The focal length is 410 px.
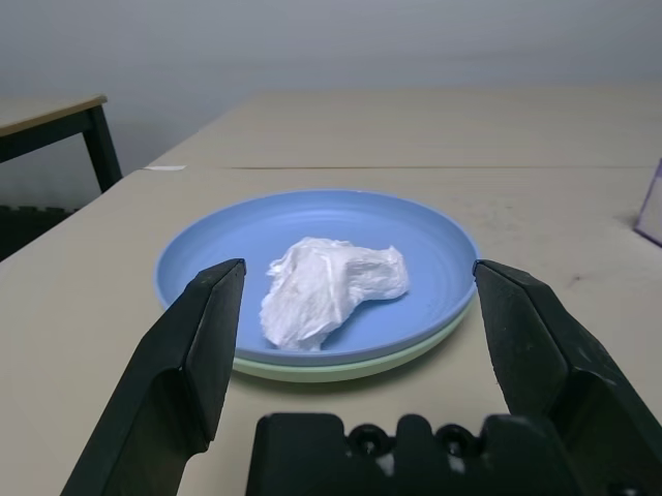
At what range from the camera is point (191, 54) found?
1270mm

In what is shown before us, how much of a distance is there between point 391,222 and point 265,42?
1.109 m

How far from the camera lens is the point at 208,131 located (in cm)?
69.6

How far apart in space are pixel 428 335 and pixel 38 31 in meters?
1.685

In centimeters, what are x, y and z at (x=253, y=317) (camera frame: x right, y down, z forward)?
(-4.5, 3.9, 23.4)

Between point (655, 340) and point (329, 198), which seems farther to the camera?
point (329, 198)

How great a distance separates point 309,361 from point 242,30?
1265 millimetres

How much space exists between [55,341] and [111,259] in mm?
96

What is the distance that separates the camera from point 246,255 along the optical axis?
290mm

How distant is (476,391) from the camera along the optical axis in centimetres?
19.3

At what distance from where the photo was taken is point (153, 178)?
1.605ft

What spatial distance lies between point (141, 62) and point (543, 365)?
1541 mm

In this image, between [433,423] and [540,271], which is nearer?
[433,423]

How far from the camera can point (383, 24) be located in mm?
1116

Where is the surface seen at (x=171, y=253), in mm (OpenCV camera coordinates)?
(-103, 3, 258)

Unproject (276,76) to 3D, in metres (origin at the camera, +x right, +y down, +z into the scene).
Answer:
(-0.172, -0.535, 1.254)

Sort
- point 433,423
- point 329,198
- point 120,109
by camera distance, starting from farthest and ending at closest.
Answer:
point 120,109 > point 329,198 > point 433,423

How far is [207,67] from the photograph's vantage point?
1285 millimetres

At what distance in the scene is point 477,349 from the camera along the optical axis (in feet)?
0.710

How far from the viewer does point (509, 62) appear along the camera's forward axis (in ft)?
3.625

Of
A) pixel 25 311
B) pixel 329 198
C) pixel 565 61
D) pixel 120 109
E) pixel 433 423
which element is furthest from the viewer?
pixel 120 109

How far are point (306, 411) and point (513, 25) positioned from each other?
3.943 ft
